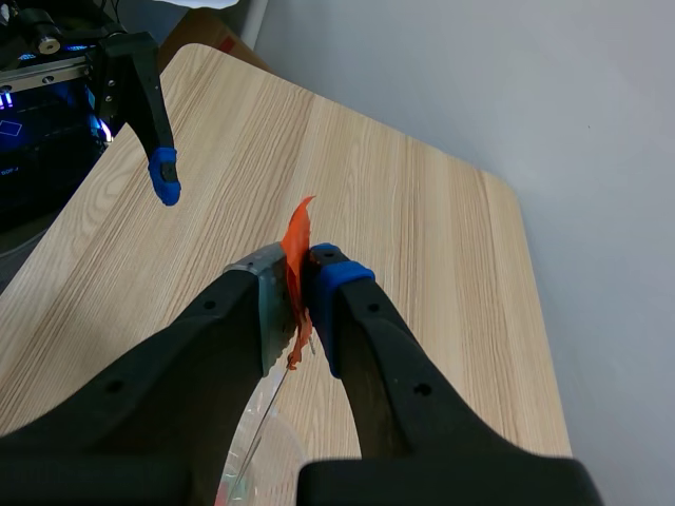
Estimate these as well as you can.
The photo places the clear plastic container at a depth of 34.2 cm.
